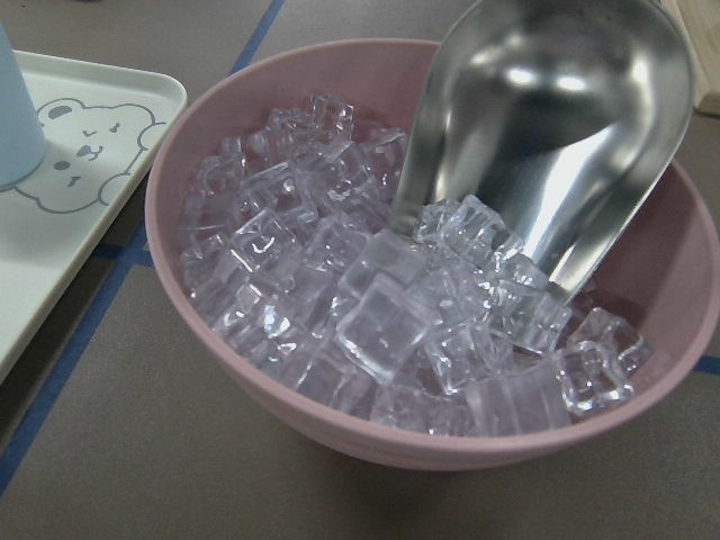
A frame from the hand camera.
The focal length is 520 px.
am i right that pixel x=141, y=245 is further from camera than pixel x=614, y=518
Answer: yes
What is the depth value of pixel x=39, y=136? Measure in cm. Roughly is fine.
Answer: 32
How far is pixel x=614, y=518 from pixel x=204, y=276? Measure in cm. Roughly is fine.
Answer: 19
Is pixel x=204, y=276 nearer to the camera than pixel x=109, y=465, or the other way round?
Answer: pixel x=204, y=276
